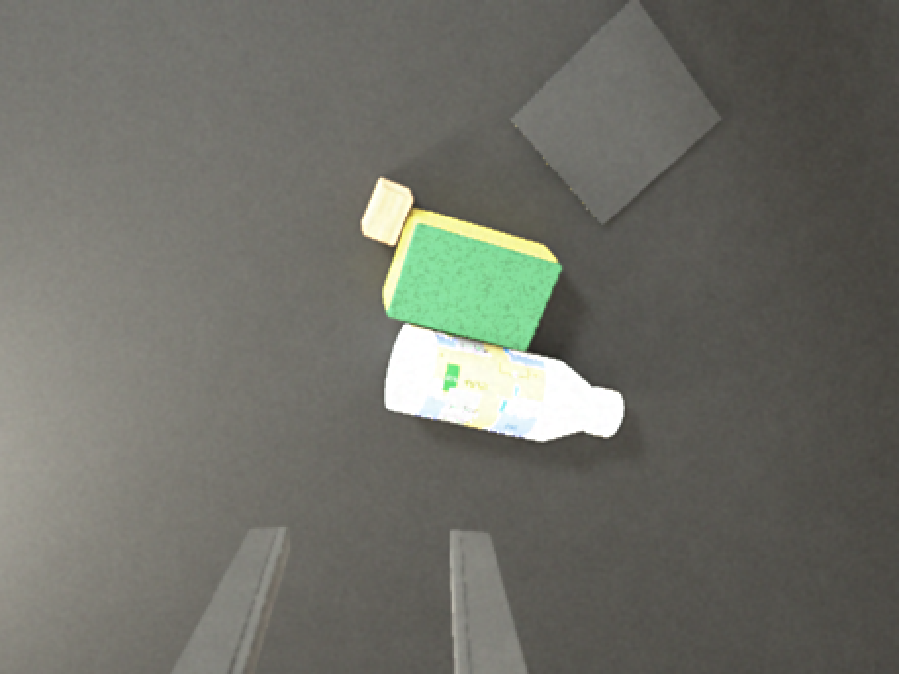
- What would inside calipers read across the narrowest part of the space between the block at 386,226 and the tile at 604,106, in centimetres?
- 6.9 centimeters
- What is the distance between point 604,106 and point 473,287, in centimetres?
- 12.4 centimeters
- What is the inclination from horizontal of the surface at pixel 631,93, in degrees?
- 0 degrees
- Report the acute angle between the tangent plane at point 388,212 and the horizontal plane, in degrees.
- 0 degrees
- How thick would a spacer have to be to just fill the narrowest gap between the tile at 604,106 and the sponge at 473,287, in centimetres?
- 3.3 centimeters
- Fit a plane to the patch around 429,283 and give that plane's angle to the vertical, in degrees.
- 90 degrees
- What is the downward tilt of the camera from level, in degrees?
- 62 degrees
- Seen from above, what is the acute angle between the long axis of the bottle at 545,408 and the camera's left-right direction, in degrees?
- 19 degrees
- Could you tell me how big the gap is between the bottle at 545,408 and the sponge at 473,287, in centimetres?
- 0.6 centimeters
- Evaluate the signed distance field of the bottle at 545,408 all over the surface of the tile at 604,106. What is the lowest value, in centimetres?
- 8.8 centimeters
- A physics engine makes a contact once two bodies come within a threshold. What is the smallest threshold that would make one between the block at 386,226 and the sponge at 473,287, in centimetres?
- 0.5 centimeters
